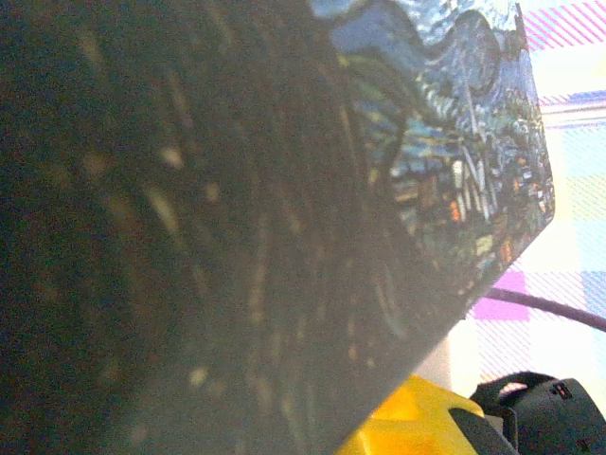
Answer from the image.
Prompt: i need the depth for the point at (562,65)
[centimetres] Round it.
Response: Around 59 centimetres.

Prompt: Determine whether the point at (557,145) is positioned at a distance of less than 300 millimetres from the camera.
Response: no

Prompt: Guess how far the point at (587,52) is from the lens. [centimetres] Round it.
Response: The camera is 56 centimetres from the point at (587,52).

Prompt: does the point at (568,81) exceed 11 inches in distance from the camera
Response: yes

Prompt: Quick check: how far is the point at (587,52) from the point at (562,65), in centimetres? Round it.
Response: The distance is about 3 centimetres.

